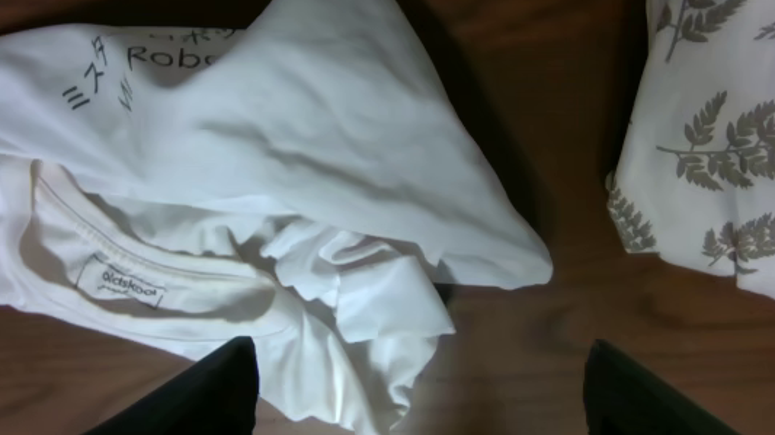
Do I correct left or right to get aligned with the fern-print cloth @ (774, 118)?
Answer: right
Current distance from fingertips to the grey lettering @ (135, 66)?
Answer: ~23cm
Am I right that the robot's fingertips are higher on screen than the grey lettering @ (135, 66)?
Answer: no
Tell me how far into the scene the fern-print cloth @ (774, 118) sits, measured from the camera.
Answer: ~23cm
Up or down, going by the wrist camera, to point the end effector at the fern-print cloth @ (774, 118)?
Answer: up
